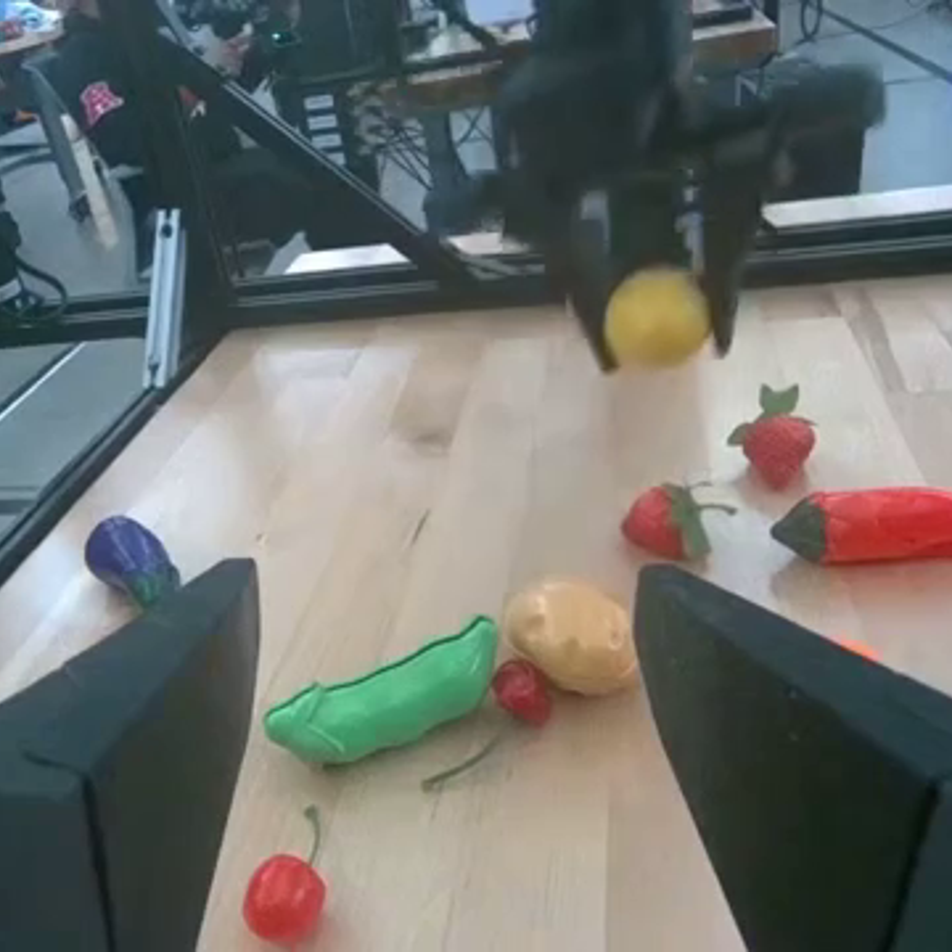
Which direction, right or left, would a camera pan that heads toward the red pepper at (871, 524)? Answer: right
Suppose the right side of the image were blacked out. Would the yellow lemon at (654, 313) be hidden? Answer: yes
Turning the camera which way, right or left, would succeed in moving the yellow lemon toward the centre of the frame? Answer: right
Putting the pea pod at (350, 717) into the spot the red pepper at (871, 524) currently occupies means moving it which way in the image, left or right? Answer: right
